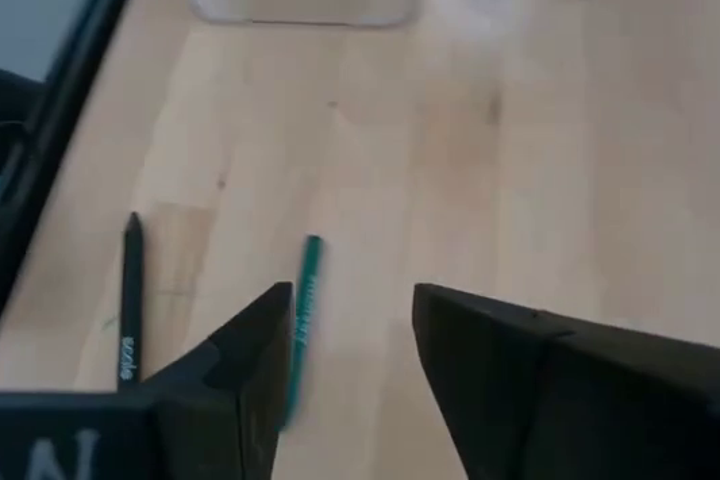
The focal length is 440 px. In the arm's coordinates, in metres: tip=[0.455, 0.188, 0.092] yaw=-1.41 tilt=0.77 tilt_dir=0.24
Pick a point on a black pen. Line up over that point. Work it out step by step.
Black pen: at (133, 237)
Going straight down, the gripper lands at: (354, 364)
Offset right in the image ≈ -0.110 m
Offset up in the image ≈ 0.060 m
Image right, in the arm's axes = (cos(yaw), sin(yaw)) = (cos(-1.41), sin(-1.41)) = (0.160, -0.987)
Image up, in the arm's axes = (-sin(yaw), cos(yaw)) = (0.987, 0.160)
Move = offset right × image right + offset up × image up = -0.110 × (0.160, -0.987) + 0.060 × (0.987, 0.160) = (0.042, 0.118) m
Target = tip + move = (0.455, 0.188) + (0.042, 0.118) = (0.497, 0.306) m
Distance to move = √(0.042² + 0.118²) = 0.125 m
Lined up before the move (within 0.02 m)? 0.125 ≥ 0.02, so no
